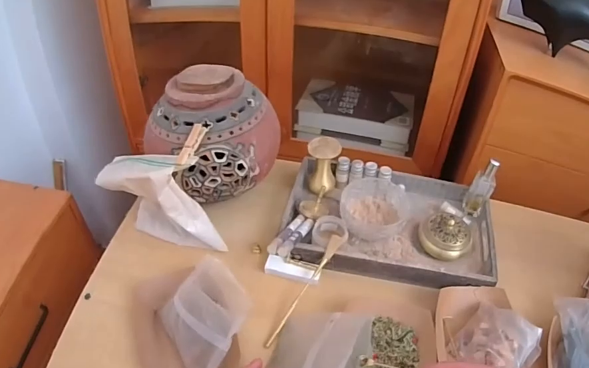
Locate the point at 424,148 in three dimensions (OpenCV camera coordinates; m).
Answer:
(0.279, -0.081, 0.860)

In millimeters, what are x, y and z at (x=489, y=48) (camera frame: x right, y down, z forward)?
(373, -283, 717)

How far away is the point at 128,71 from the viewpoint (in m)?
0.888

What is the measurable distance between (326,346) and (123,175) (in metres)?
0.327

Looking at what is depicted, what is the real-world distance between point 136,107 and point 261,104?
485 millimetres

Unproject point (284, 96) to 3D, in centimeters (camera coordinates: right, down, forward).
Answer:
(-2.3, -18.6, 85.9)

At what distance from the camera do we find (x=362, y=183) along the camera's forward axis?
626mm

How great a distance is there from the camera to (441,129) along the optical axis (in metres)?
0.821

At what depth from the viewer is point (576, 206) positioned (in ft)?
2.518

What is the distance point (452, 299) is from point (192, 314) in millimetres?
333

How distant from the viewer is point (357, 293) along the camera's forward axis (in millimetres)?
504

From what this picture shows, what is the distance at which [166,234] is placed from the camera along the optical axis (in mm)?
583

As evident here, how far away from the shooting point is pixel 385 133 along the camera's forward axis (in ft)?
3.006

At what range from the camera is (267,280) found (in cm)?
53.4

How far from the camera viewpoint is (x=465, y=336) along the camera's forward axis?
0.452 meters

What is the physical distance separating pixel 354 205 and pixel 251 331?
24.1 cm
